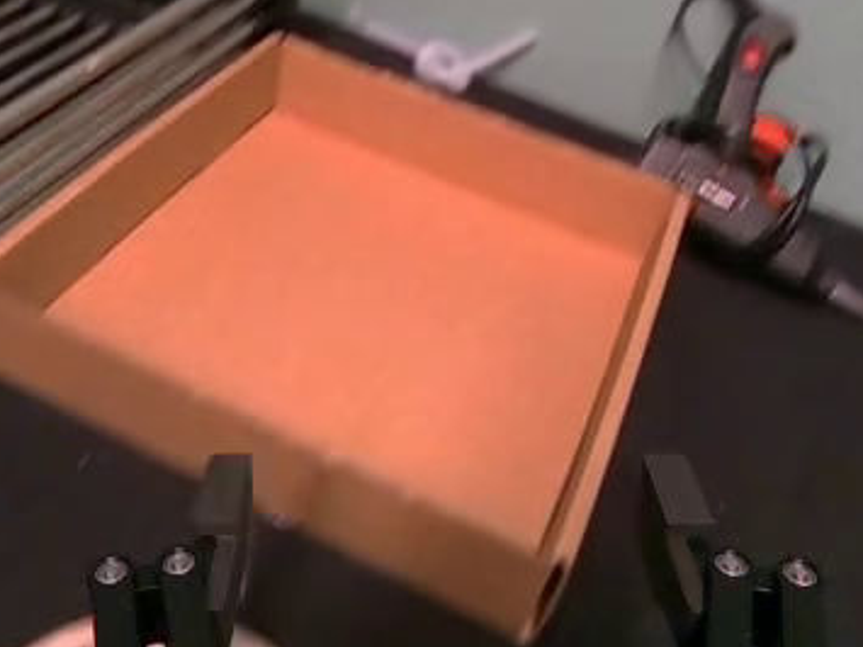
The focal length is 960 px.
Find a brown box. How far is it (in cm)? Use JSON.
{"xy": [336, 273], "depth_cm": 37.6}
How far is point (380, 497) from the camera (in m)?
0.260
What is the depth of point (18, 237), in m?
0.306
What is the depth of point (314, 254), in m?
0.383
